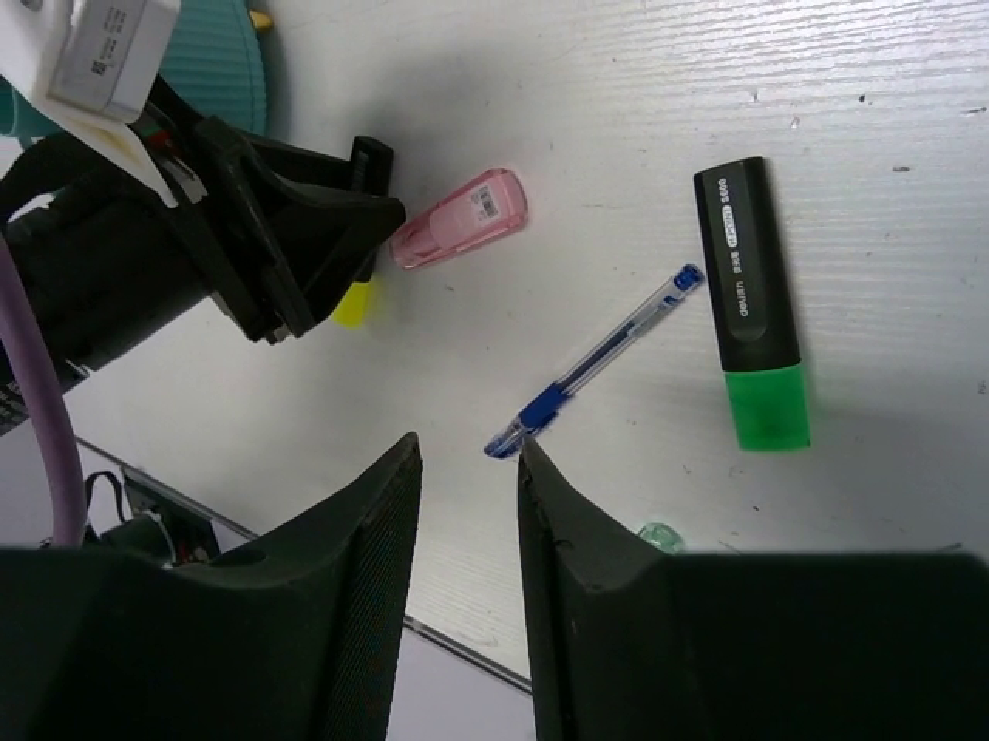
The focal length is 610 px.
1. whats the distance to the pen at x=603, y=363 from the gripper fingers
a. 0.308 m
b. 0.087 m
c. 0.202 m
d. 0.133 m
d
